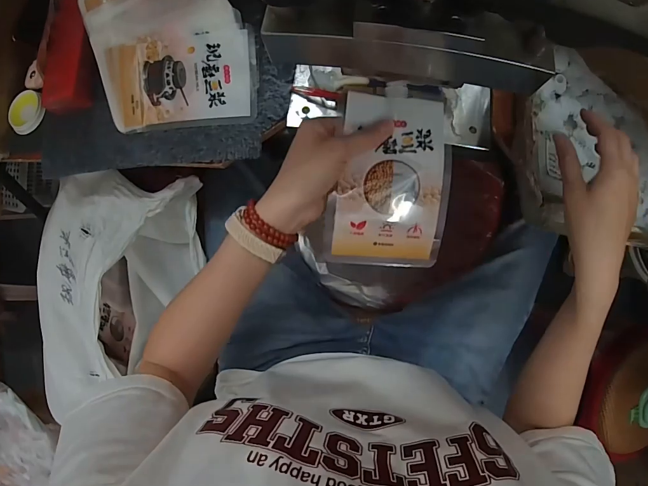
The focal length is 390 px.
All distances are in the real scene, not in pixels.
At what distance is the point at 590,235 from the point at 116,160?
0.47 meters

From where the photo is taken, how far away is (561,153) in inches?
10.87

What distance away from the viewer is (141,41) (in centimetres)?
35.5

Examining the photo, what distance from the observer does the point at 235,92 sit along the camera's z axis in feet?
1.27

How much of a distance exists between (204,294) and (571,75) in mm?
432

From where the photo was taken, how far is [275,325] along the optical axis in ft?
1.70

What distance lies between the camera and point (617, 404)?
605 mm

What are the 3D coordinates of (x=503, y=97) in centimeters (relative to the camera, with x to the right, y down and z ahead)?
(19.3, -15.7, 37.2)

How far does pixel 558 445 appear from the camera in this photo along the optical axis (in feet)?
0.89

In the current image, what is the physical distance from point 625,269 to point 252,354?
88.5cm

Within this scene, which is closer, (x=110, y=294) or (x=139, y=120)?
(x=139, y=120)

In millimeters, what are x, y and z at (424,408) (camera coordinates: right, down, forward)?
(82, 139, 299)

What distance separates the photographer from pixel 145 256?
61.0cm

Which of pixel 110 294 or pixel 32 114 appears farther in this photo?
pixel 110 294

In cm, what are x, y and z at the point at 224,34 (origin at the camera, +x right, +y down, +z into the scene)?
(-10.7, -21.5, 35.7)

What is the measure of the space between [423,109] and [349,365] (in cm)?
25.5

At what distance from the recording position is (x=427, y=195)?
341 mm

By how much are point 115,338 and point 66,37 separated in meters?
0.53

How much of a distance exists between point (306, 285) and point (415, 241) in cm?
24.5

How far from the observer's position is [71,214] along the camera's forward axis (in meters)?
0.45
